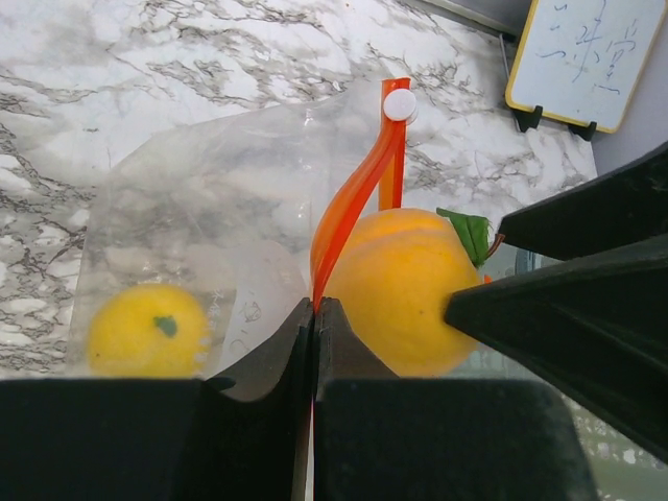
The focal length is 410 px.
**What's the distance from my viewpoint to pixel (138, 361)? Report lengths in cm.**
27.4 centimetres.

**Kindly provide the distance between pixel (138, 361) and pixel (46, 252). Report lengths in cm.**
10.8 centimetres.

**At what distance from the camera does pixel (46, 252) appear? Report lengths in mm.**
293 millimetres.

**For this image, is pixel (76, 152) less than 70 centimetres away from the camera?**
Yep.

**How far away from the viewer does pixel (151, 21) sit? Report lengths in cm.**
36.1 centimetres.

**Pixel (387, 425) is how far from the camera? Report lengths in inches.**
1.2 inches.

